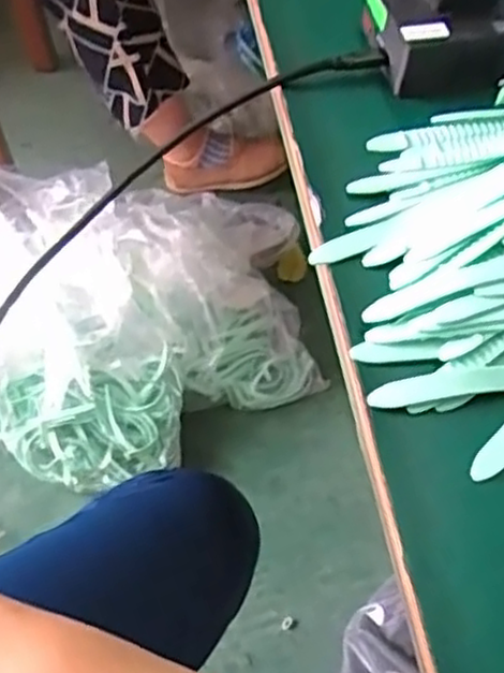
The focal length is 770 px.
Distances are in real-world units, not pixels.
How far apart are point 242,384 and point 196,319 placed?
0.118 meters

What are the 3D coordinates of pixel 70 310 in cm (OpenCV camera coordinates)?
(-25.5, -3.5, 109.3)

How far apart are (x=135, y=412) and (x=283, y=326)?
270mm

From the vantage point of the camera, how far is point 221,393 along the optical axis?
1155mm

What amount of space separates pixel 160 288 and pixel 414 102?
704 millimetres

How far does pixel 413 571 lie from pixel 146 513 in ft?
0.958

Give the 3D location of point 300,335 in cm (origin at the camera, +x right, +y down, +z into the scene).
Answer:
(7.6, -0.1, 121.1)

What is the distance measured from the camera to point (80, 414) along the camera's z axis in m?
1.061

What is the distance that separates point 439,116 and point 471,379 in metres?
0.171

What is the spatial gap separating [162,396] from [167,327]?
0.332 ft

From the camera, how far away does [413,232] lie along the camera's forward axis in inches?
15.25

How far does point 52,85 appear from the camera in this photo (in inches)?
61.31

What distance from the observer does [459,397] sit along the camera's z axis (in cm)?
34.0

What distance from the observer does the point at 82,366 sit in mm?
1074

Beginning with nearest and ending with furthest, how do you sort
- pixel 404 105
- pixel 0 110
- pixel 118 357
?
pixel 404 105 → pixel 118 357 → pixel 0 110

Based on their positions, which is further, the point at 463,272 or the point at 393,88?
the point at 393,88

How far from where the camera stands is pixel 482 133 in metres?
0.434

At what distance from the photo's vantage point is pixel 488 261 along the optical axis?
0.371 meters

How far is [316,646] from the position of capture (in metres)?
0.992

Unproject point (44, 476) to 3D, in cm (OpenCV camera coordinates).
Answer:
(-29.3, 19.6, 107.7)

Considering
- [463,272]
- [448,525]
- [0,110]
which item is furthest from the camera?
[0,110]

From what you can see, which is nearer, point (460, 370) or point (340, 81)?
point (460, 370)

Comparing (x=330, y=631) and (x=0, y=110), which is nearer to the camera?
(x=330, y=631)
